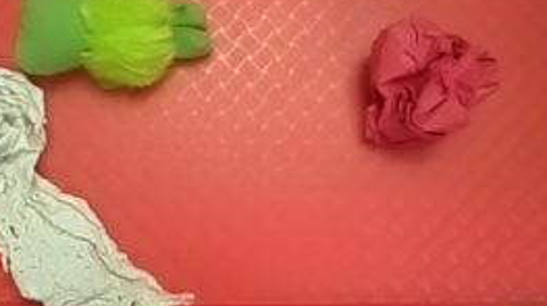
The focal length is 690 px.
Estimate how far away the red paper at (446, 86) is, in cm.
25.7
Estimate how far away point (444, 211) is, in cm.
29.2
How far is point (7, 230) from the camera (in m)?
0.277
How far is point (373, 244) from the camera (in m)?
0.290
